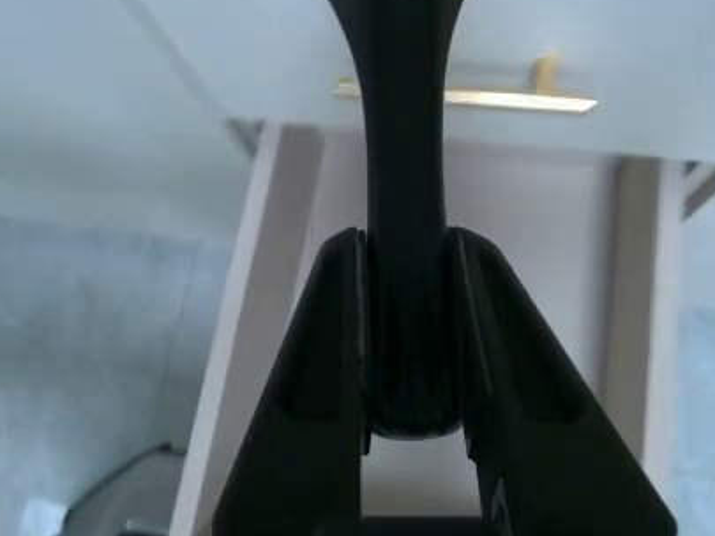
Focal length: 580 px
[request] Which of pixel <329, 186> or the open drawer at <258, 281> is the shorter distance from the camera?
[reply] open drawer at <258, 281>
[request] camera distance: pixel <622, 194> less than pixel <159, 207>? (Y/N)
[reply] Y
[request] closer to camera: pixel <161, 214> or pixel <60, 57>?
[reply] pixel <60, 57>
